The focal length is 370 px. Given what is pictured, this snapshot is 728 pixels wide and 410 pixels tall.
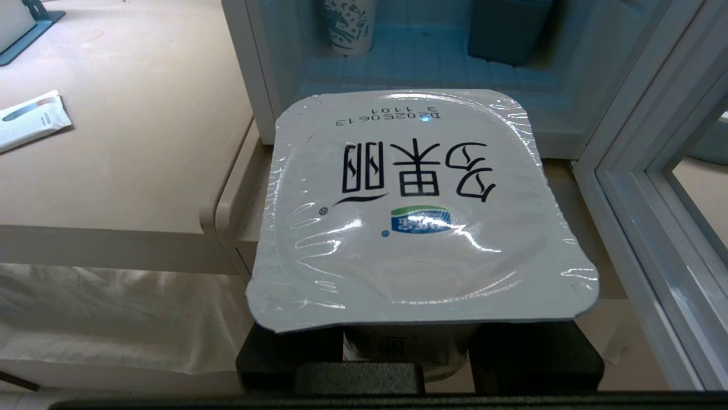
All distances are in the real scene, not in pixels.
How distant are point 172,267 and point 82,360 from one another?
0.578 metres

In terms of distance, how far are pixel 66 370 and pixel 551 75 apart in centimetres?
115.4

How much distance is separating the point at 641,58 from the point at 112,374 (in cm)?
111.2

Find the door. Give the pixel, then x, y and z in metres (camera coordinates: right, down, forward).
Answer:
[654, 171], at (0.247, -0.031, 0.310)

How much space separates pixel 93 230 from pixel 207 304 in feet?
1.230

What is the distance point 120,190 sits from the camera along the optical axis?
40.2 cm

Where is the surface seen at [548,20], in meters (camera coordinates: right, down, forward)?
(0.213, -0.216, 0.423)

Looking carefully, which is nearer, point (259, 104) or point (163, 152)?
point (259, 104)

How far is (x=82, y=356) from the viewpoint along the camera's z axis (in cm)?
78.5

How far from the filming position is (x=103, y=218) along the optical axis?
0.378 m

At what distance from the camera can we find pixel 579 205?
0.378 m

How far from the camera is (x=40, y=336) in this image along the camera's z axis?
2.615 ft

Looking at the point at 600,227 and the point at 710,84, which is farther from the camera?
the point at 600,227

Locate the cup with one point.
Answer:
(421, 205)

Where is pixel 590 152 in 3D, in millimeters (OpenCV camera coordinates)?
(216, -53, 350)

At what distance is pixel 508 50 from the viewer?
1.421 ft

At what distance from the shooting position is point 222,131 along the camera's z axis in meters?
0.462

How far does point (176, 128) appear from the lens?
467 millimetres

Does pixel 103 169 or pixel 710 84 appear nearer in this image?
pixel 710 84
